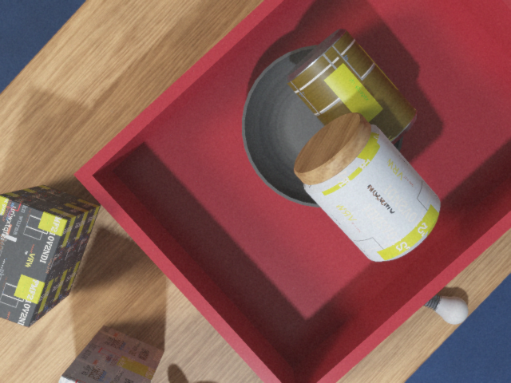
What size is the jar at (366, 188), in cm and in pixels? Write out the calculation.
True size ≈ 13.3 cm
Opposite edges: (318, 132), (416, 245)
Size in the image = √((416 − 318)² + (245 − 132)²) = 150 px
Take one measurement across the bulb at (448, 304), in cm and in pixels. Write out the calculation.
True size ≈ 2.3 cm
Opposite edges: (441, 315), (454, 297)
Size in the image = √((454 − 441)² + (315 − 297)²) = 22 px
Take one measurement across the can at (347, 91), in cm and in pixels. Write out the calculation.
True size ≈ 11.4 cm
Opposite edges: (311, 50), (393, 144)
Size in the image = √((393 − 311)² + (144 − 50)²) = 125 px
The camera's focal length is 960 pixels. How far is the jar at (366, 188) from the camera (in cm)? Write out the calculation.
Distance = focal length × true size ÷ size in the image = 960 × 13.3 ÷ 150 = 85.1 cm
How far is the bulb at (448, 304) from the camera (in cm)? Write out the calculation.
Distance = focal length × true size ÷ size in the image = 960 × 2.3 ÷ 22 = 100.4 cm
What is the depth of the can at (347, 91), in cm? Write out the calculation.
Distance = focal length × true size ÷ size in the image = 960 × 11.4 ÷ 125 = 87.6 cm
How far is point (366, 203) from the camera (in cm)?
81.1
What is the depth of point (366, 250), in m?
0.85
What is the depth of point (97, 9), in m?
0.97
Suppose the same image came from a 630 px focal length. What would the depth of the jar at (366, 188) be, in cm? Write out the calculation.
Distance = focal length × true size ÷ size in the image = 630 × 13.3 ÷ 150 = 55.9 cm
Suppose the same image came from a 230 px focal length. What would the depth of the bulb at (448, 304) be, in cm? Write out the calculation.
Distance = focal length × true size ÷ size in the image = 230 × 2.3 ÷ 22 = 24.0 cm
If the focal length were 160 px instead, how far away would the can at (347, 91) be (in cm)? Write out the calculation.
Distance = focal length × true size ÷ size in the image = 160 × 11.4 ÷ 125 = 14.6 cm
